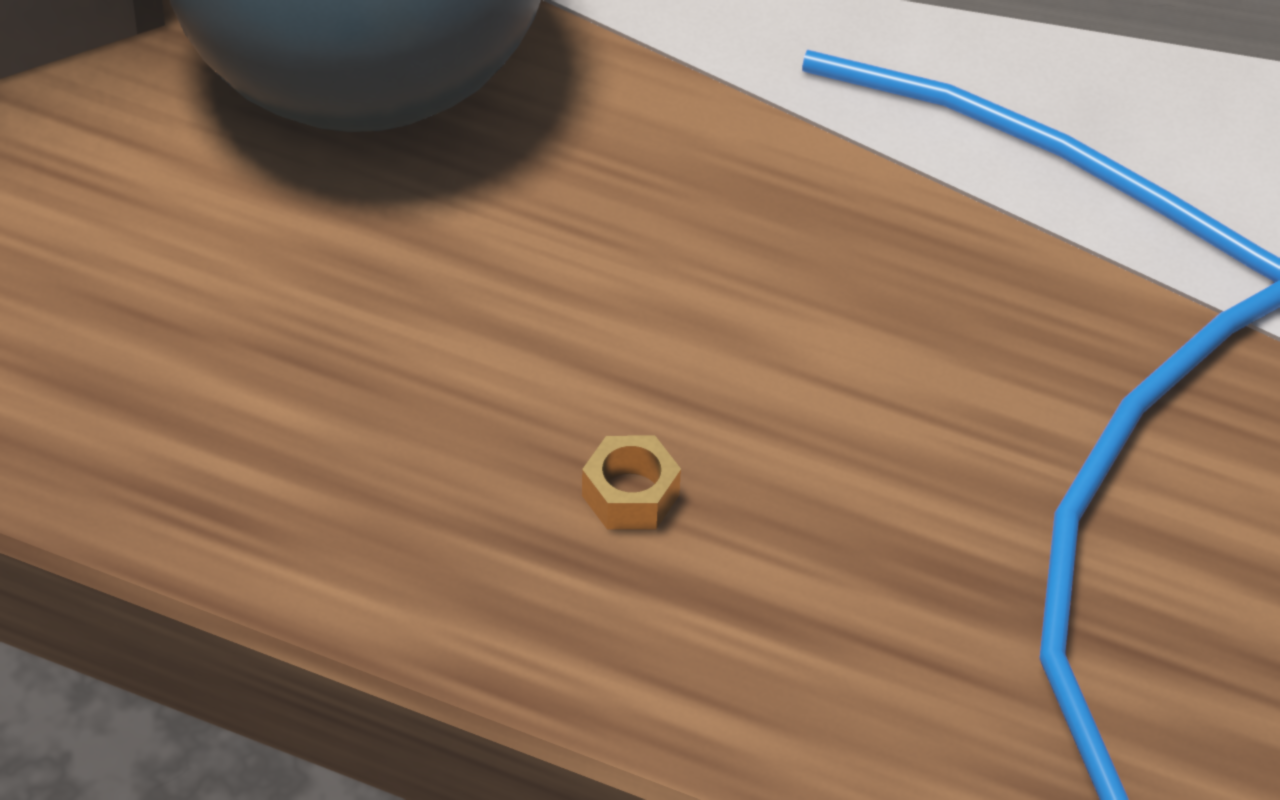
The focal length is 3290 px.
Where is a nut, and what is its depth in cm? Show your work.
Pixel: (631, 461)
Endpoints: (582, 482), (679, 482)
Size in pixels = 679 - 582 = 97 px
Actual size: about 1.5 cm
Distance from the camera = focal length * actual size / size in pixels = 3290 * 1.5 / 97 = 50.9 cm
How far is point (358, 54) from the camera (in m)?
0.51
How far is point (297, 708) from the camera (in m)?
0.49
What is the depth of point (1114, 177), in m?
0.54
